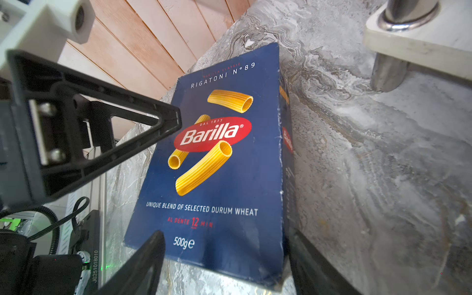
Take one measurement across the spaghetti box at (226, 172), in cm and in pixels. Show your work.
Actual size: about 19.5 cm
Opposite edges: (200, 266), (262, 47)
Size in the image = sqrt((262 - 200)^2 + (266 - 47)^2) = 228 px
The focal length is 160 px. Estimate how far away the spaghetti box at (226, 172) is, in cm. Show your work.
Depth = focal length * actual size / size in the image = 160 * 19.5 / 228 = 13.7 cm
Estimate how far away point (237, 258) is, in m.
0.098
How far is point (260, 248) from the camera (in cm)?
9.4
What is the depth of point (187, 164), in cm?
15.4
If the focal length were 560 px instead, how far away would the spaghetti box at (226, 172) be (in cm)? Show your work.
Depth = focal length * actual size / size in the image = 560 * 19.5 / 228 = 47.9 cm
